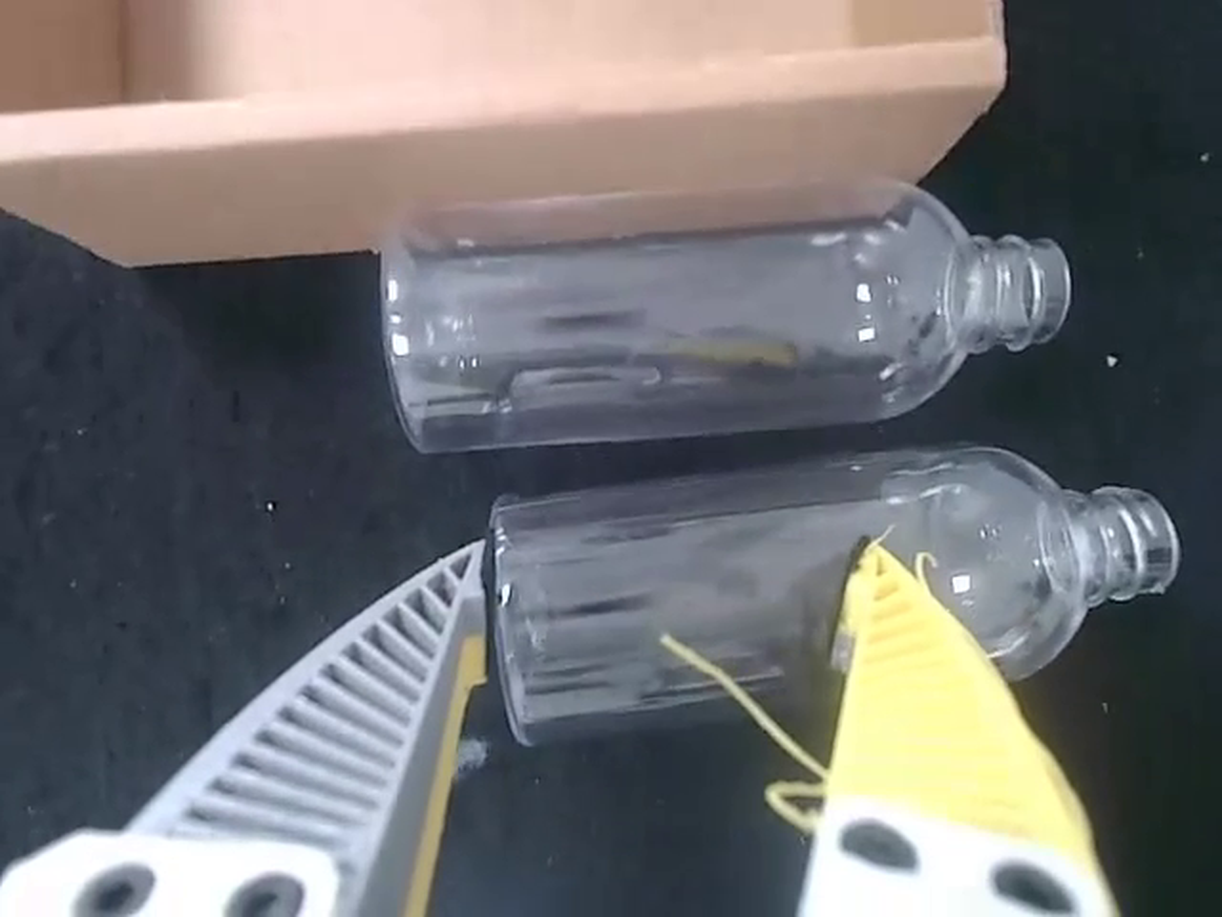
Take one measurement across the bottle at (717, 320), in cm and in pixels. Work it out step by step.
Physical size ≈ 11.0 cm
Opposite edges: (390, 363), (1068, 276)
Apparent size = √((1068 − 390)² + (363 − 276)²) = 684 px
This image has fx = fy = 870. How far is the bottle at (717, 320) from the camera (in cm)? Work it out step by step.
Depth = focal length × physical size ÷ apparent size = 870 × 11.0 ÷ 684 = 14.0 cm
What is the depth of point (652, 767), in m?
0.162
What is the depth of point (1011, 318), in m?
0.140
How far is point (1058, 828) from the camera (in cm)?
8.2
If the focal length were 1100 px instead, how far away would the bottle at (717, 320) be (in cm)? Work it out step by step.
Depth = focal length × physical size ÷ apparent size = 1100 × 11.0 ÷ 684 = 17.7 cm
